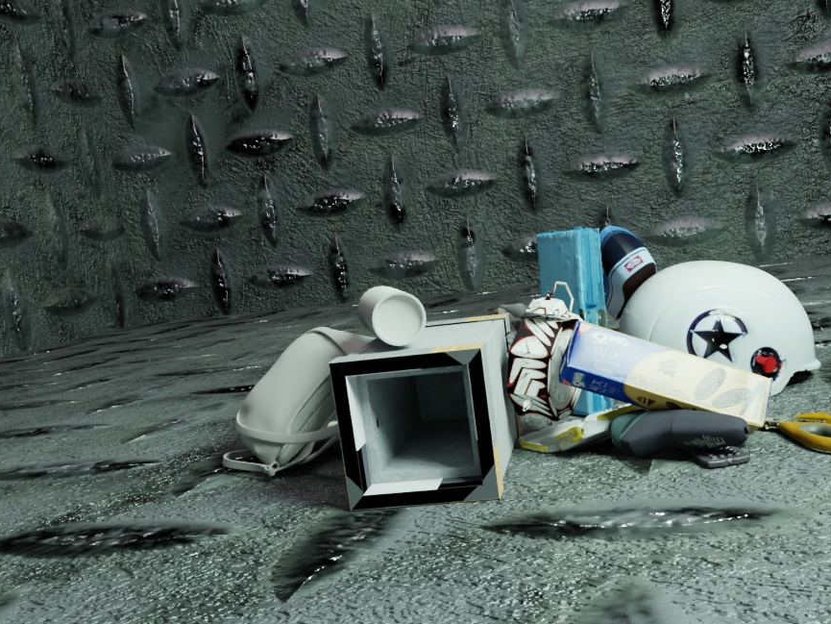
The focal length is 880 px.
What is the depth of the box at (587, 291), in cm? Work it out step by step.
Opposite edges: (566, 230), (586, 415)
Actual span across the view ≈ 23.3 cm
Span in pixels = √((586 - 566)² + (415 - 230)²) = 186 px
Depth = focal length × actual span / span in pixels = 880 × 23.3 / 186 = 110.2 cm
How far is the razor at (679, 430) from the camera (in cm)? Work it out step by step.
Opposite edges: (611, 438), (745, 422)
Actual span across the view ≈ 13.2 cm
Span in pixels = √((745 - 611)² + (438 - 422)²) = 135 px
Depth = focal length × actual span / span in pixels = 880 × 13.2 / 135 = 86.0 cm
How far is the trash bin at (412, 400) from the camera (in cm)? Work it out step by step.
Opposite edges: (427, 321), (427, 504)
Actual span across the view ≈ 19.2 cm
Span in pixels = 504 - 321 = 183 px
Depth = focal length × actual span / span in pixels = 880 × 19.2 / 183 = 92.3 cm
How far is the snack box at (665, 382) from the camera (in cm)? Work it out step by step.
Opposite edges: (567, 351), (766, 410)
Actual span across the view ≈ 21.1 cm
Span in pixels = √((766 - 567)² + (410 - 351)²) = 208 px
Depth = focal length × actual span / span in pixels = 880 × 21.1 / 208 = 89.3 cm
